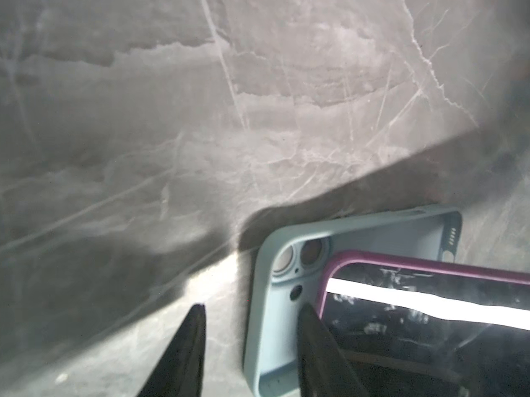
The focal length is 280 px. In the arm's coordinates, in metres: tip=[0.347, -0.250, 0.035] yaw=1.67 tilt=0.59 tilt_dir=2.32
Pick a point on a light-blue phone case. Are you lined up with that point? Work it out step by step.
Light-blue phone case: at (268, 298)
Spot straight below the gripper: (226, 289)
Offset right in the image ≈ 0.015 m
Offset up in the image ≈ -0.007 m
Image right, in the arm's axes = (cos(yaw), sin(yaw)) = (cos(1.67), sin(1.67)) = (-0.099, 0.995)
Image up, in the arm's axes = (-sin(yaw), cos(yaw)) = (-0.995, -0.099)
Move = offset right × image right + offset up × image up = 0.015 × (-0.099, 0.995) + (-0.007) × (-0.995, -0.099) = (0.005, 0.016) m
New position = tip + move = (0.347, -0.250) + (0.005, 0.016) = (0.352, -0.234) m
Length of the move = √(0.005² + 0.016²) = 0.017 m
Lined up (within 0.02 m)? 0.017 < 0.02, so yes
